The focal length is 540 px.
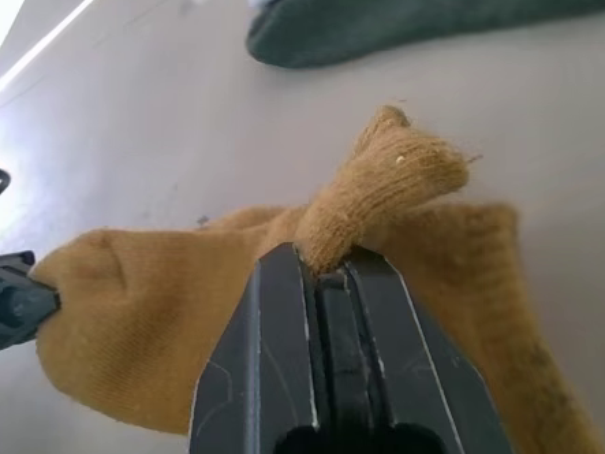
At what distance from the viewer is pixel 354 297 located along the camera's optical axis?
0.075m

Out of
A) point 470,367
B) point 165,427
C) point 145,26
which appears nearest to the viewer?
point 470,367

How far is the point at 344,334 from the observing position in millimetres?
70

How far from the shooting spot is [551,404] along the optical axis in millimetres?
104

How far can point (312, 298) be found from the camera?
0.249ft

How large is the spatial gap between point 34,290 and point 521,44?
0.184 m

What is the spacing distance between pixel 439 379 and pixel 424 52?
18.3 centimetres

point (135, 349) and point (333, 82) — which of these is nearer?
point (135, 349)

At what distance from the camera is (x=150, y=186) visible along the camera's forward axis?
0.304 meters

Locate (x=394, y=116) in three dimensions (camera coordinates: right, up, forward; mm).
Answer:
(19, 23, 114)

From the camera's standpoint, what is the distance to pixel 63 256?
149mm

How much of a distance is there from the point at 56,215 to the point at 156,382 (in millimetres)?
276

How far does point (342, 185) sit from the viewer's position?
0.291 ft

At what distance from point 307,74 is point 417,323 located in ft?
0.705

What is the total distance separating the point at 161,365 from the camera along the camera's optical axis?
0.137 m

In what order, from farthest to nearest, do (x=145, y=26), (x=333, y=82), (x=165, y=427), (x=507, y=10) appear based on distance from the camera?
(x=145, y=26) → (x=333, y=82) → (x=507, y=10) → (x=165, y=427)

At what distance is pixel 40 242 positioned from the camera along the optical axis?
1.197ft

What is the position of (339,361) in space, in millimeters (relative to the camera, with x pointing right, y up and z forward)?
(4, -16, 66)

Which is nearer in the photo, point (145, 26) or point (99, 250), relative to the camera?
point (99, 250)

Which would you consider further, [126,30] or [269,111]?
[126,30]

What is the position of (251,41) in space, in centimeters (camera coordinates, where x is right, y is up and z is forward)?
(-2.6, 9.5, 27.2)

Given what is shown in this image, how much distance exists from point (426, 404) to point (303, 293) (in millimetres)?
22

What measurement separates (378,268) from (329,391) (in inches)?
0.89
